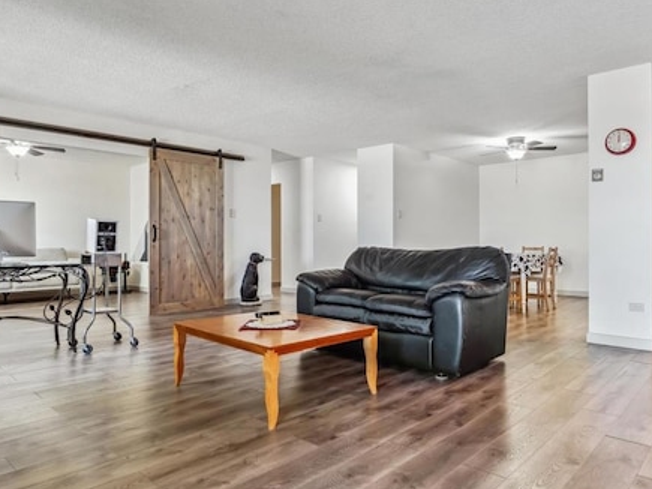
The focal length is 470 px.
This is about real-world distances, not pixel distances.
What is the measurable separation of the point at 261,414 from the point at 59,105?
14.7ft

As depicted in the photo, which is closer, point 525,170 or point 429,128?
point 429,128

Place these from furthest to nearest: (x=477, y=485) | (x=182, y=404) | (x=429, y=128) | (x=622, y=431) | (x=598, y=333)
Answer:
(x=429, y=128) → (x=598, y=333) → (x=182, y=404) → (x=622, y=431) → (x=477, y=485)

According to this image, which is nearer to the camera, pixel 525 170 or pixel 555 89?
pixel 555 89

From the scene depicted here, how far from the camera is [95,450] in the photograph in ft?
7.01

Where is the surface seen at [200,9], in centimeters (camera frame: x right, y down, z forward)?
(-80, -150, 310)

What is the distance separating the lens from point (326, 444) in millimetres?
2108

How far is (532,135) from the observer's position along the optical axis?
250 inches

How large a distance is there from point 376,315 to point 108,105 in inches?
153

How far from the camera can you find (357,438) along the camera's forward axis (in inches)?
85.1

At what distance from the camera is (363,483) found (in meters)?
1.75

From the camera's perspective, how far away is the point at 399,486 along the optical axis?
5.63 feet

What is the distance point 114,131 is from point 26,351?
2.87 m

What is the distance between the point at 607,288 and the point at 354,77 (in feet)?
9.70

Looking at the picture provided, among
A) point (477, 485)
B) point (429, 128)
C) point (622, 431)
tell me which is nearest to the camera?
point (477, 485)

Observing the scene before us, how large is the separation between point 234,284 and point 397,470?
5558 mm

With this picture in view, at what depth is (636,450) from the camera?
192cm

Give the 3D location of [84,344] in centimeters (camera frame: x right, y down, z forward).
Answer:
(-201, 84, 411)

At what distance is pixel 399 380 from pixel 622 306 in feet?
7.32

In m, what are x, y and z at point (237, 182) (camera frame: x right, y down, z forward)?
(-1.30, -0.93, 7.13)

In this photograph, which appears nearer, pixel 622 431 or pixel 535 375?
pixel 622 431

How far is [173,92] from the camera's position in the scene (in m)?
4.82

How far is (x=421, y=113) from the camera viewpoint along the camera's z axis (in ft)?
17.8
